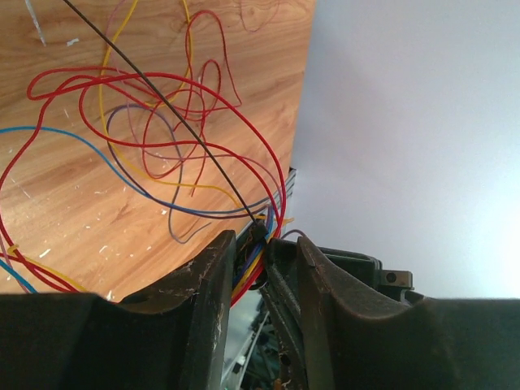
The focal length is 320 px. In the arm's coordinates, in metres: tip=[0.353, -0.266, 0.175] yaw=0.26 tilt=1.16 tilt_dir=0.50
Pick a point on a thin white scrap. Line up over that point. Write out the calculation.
Thin white scrap: pixel (36, 23)
Where the gripper would land: (33, 156)
Error right in the picture ≈ 0.033 m
Error up in the picture ≈ 0.074 m
Picture right, in the arm's axes = (cos(yaw), sin(yaw)) = (cos(0.26), sin(0.26)) = (0.966, 0.257)
Picture up, in the arm's axes = (-sin(yaw), cos(yaw)) = (-0.257, 0.966)
Move = error right × picture right + error up × picture up = 0.033 × (0.966, 0.257) + 0.074 × (-0.257, 0.966) = (0.013, 0.080) m
Goal = tip + move = (0.353, -0.266) + (0.013, 0.080) = (0.366, -0.186) m
Length of the move = √(0.013² + 0.080²) = 0.081 m
Already lined up (within 0.02 m)? 0.081 ≥ 0.02, so no
